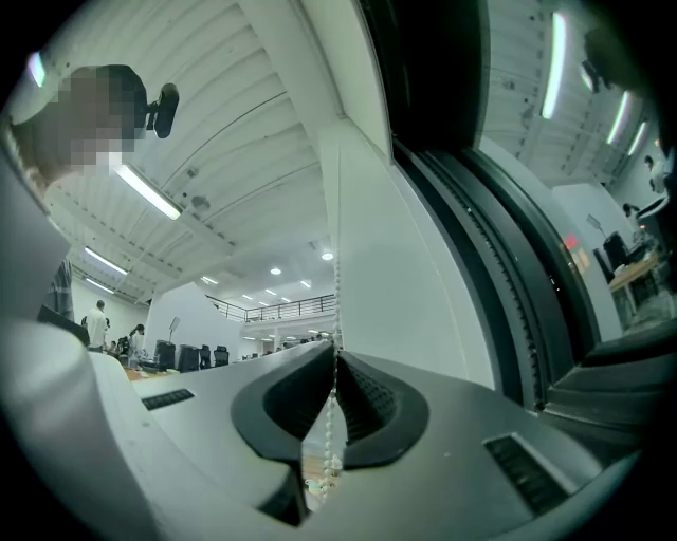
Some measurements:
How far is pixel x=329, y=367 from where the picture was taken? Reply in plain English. Pixel x=329, y=367 sits about 9 centimetres away.
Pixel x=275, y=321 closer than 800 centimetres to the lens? yes
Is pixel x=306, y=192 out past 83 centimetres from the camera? yes
